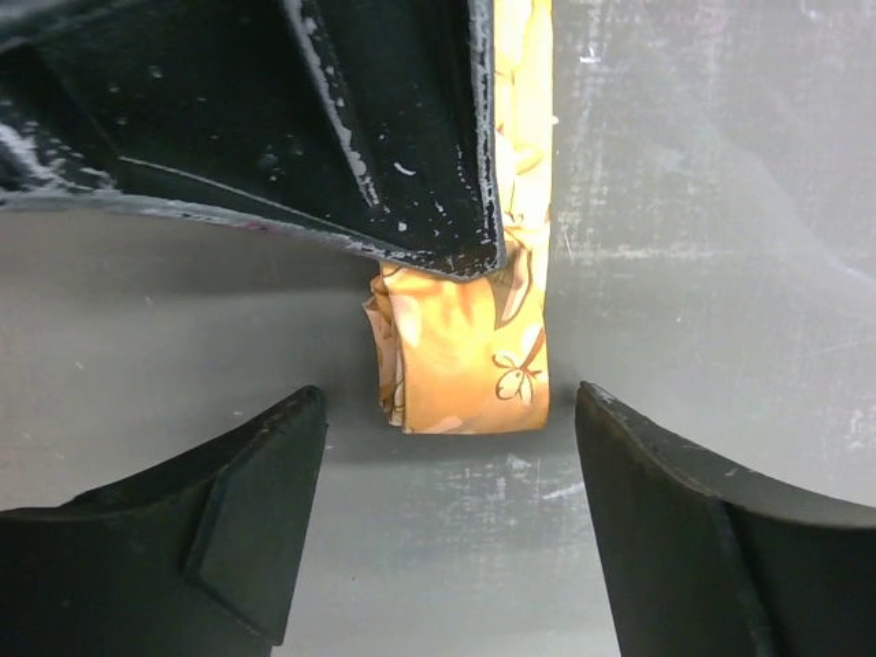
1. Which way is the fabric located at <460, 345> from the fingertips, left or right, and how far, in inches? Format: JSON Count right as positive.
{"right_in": 0.1}
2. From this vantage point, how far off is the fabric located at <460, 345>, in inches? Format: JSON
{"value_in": 4.9}
